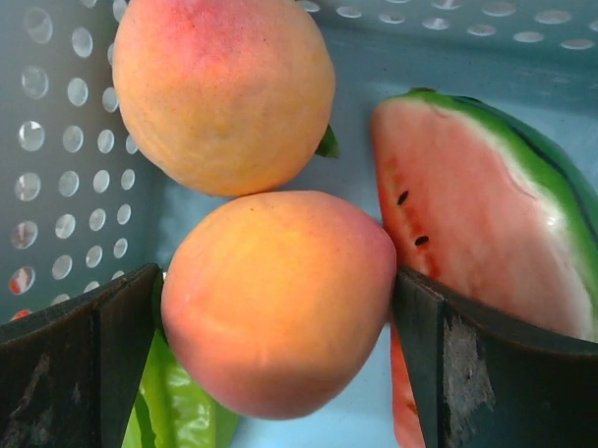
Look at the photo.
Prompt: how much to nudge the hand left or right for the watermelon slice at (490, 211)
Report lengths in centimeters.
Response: I'd say 6.0 cm right.

